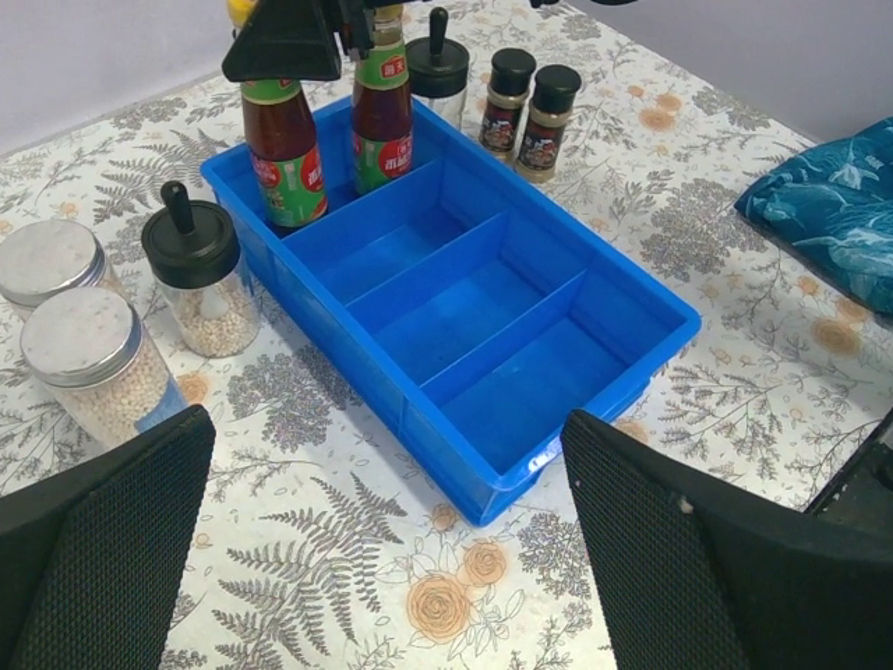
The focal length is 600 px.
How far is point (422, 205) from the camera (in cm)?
55.2
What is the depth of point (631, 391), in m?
0.38
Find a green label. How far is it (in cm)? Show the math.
Pixel: (289, 177)
Opposite edges: (263, 192), (322, 181)
Apparent span = √((322 - 263)² + (192 - 181)²) = 60 px
Actual span ≈ 4.7 cm
Distance from the camera = focal length · actual span / apparent span = 600 · 4.7 / 60 = 47.0 cm
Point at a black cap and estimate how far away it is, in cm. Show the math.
Pixel: (187, 236)
Opposite edges: (150, 220), (233, 268)
Apparent span = √((233 - 150)² + (268 - 220)²) = 96 px
Actual span ≈ 6.4 cm
Distance from the camera = focal length · actual span / apparent span = 600 · 6.4 / 96 = 40.0 cm
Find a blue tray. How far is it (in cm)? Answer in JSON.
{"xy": [392, 296], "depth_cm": 46.3}
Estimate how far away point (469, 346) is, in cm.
48.2
